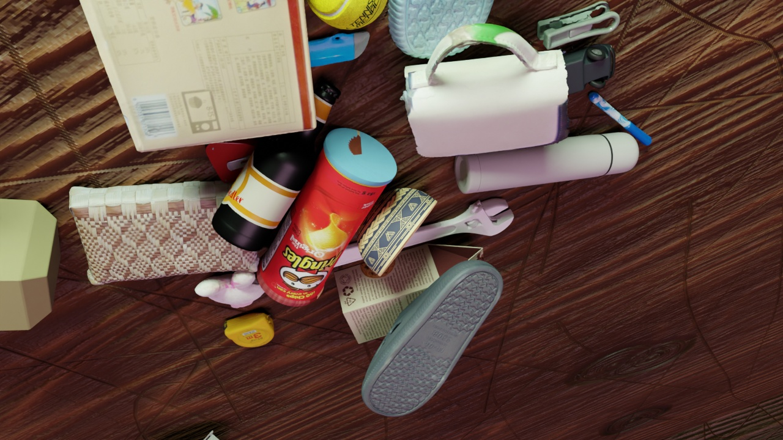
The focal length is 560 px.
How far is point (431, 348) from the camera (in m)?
0.722
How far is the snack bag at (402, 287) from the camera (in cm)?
80.4
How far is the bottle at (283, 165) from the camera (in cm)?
55.6
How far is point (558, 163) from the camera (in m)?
0.649
